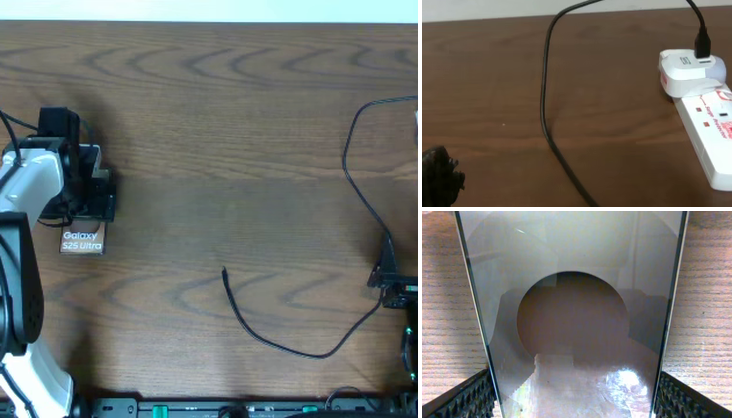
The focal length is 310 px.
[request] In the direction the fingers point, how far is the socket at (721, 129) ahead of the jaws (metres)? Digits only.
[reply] 0.171
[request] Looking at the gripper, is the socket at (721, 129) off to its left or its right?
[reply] right
